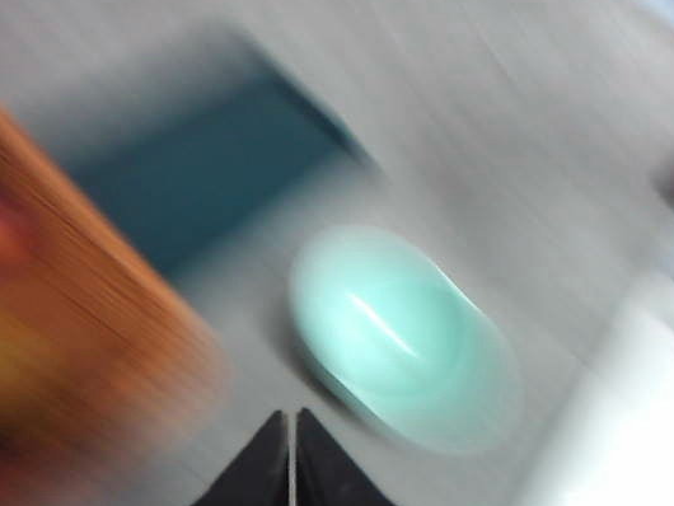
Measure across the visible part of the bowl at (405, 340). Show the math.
Actual size ≈ 19.8 cm
Edge pixels: (304, 249), (493, 438)
Apparent size = √((493 - 304)² + (438 - 249)²) = 267 px
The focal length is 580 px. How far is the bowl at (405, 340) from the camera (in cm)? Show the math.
Distance = focal length × actual size / apparent size = 580 × 19.8 / 267 = 43.0 cm
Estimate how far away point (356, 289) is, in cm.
44.2
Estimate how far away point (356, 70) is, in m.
0.602
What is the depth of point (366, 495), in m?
0.086
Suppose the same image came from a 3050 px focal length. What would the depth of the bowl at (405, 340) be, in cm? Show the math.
Distance = focal length × actual size / apparent size = 3050 × 19.8 / 267 = 226.2 cm
